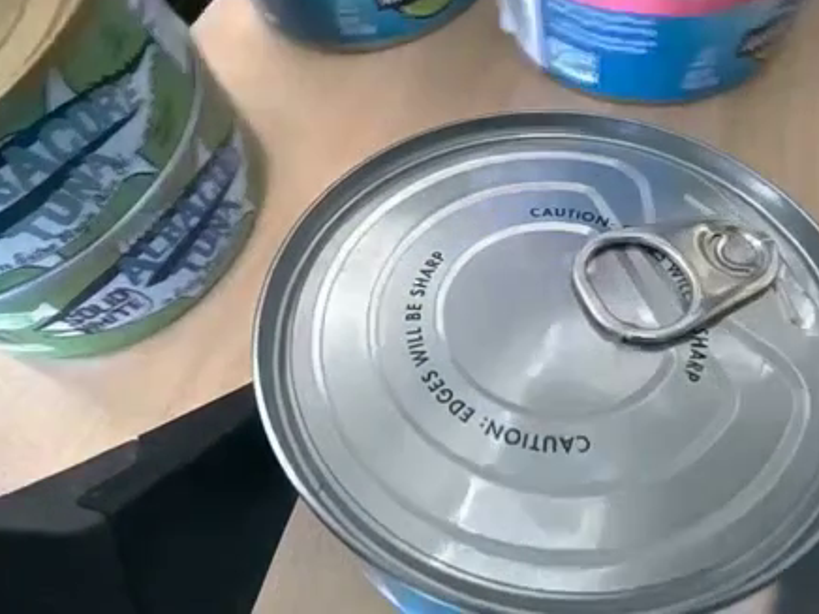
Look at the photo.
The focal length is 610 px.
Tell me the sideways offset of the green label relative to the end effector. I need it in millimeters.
left by 87
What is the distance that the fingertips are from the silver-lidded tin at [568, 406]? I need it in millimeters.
33
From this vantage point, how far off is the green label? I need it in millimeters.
97
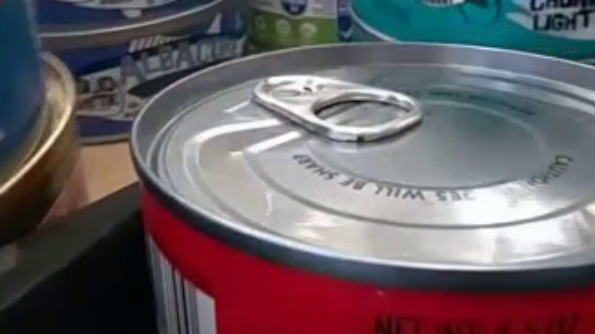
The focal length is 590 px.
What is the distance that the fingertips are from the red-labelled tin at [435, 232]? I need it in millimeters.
44
